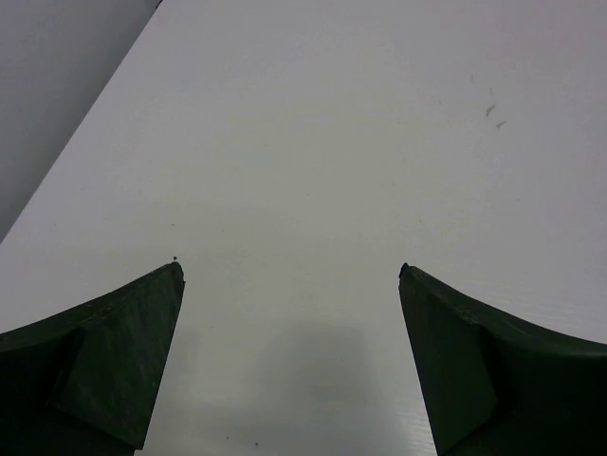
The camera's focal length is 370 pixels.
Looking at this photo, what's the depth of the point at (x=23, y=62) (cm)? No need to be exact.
Somewhere near 37cm.

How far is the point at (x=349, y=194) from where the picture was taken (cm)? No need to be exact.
Around 26cm.

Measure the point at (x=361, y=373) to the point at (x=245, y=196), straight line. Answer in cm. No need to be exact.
Close to 15cm.

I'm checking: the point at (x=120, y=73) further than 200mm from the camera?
yes

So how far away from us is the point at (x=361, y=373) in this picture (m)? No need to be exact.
Around 0.20m.

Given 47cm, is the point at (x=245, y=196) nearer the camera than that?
yes

